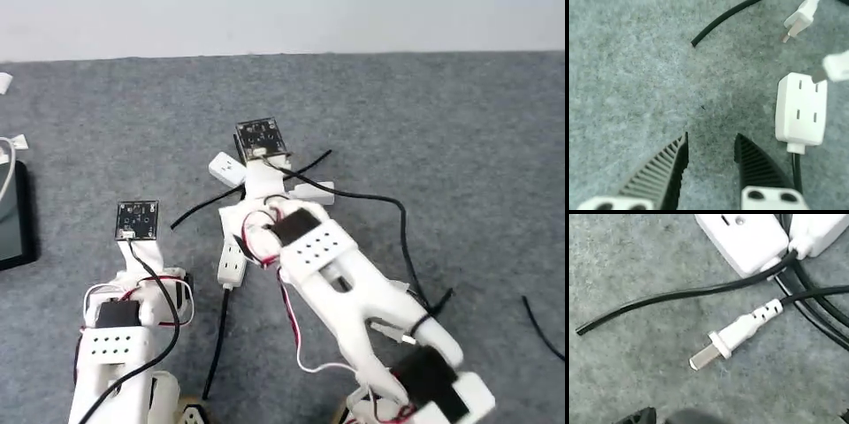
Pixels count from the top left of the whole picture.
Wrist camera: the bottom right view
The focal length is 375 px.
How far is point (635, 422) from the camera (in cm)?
12.4
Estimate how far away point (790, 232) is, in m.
0.200
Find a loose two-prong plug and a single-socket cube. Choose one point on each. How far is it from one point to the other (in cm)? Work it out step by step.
Loose two-prong plug: pixel (732, 336), depth ≈ 19.4 cm
Single-socket cube: pixel (740, 220), depth ≈ 20.5 cm
Difference across the image ≈ 6.4 cm
Depth difference = 20.5 - 19.4 = 1.1 cm
Straight-line distance = sqrt(difference across the image^2 + depth difference^2) = sqrt(6.4^2 + 1.1^2) = 6.5 cm
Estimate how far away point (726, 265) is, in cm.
22.1
